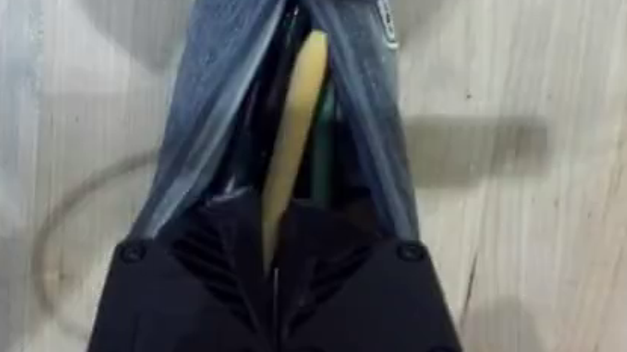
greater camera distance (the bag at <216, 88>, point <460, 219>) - Point <460, 219>.
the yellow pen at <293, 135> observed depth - 19 cm.
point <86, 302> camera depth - 28 cm.
